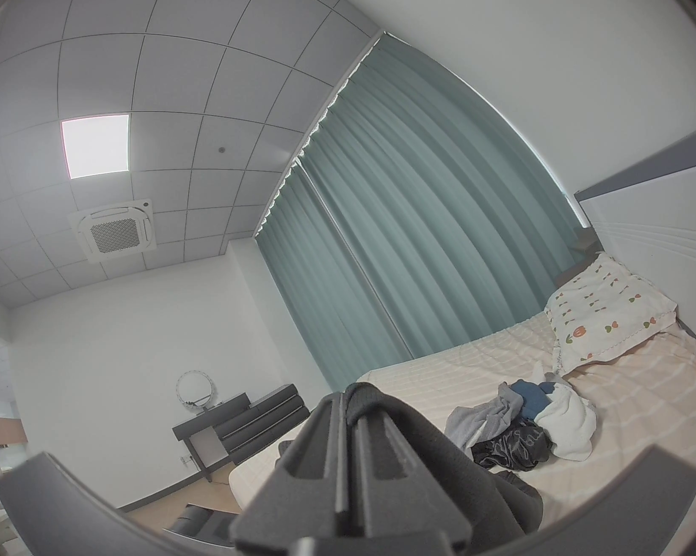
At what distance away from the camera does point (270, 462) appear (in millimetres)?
970

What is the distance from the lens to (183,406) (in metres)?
2.135

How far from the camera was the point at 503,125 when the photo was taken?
112.4cm

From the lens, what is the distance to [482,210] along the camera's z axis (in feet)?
4.540

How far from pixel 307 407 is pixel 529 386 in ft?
9.590

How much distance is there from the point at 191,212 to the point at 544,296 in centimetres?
355.7

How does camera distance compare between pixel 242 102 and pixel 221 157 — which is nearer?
pixel 242 102

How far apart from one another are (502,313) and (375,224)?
4.261 ft

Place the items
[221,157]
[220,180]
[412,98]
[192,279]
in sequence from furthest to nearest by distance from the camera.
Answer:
[192,279] → [220,180] → [221,157] → [412,98]

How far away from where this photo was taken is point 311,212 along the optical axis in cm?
249.7

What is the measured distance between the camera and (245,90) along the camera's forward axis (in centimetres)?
139.6

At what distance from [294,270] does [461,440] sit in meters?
2.800

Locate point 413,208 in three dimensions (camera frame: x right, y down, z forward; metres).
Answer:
(0.539, -0.570, 1.717)

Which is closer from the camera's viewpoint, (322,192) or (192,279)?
(322,192)

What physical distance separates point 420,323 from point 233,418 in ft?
7.924

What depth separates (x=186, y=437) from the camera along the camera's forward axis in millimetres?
1728

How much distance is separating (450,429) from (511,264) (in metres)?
1.285

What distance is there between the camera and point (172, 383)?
7.144 feet

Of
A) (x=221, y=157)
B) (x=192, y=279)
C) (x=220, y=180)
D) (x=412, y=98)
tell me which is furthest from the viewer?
(x=192, y=279)

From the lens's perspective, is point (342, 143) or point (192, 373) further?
point (192, 373)

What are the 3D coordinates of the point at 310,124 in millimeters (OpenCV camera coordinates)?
(-401, -1706, 2123)

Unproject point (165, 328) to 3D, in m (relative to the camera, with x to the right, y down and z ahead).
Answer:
(-2.524, 0.698, 2.438)

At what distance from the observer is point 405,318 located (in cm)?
200.7
